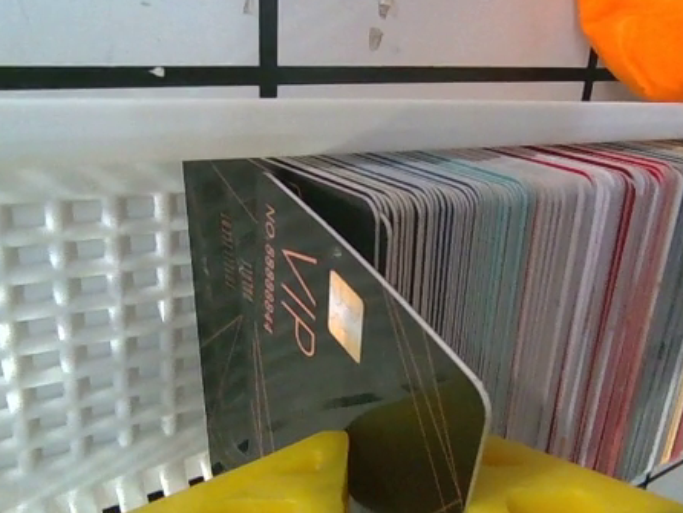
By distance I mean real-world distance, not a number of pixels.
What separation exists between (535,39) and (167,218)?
4.08 inches

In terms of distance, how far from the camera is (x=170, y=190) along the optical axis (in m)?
0.123

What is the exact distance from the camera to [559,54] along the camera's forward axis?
0.526ft

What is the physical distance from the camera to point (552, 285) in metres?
0.104

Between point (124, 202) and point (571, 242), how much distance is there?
0.276 ft

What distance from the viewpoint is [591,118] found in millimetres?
116

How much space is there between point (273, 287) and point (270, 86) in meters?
0.049

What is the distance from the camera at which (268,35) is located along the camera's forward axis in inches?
4.77

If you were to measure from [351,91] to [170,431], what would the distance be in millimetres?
88

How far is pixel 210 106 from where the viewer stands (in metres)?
0.080

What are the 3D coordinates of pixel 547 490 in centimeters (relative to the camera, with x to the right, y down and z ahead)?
(2.4, 2.7, 7.0)

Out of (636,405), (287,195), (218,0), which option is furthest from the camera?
(636,405)

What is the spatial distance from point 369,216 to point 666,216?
0.070 m

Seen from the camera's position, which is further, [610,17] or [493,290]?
[610,17]

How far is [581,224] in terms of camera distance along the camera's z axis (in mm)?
101

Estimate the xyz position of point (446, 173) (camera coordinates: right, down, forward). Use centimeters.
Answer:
(1.7, -1.3, 9.4)

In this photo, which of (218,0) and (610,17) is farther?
(610,17)

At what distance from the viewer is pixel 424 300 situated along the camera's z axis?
8.9 centimetres

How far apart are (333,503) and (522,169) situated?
6.2 centimetres

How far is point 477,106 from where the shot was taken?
10.0 centimetres

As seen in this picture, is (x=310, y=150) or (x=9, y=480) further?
(x=9, y=480)

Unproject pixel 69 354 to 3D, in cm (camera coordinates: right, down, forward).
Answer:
(-5.4, 2.0, 12.6)

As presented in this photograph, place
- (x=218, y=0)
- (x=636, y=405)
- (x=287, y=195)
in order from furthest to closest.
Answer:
(x=636, y=405)
(x=218, y=0)
(x=287, y=195)
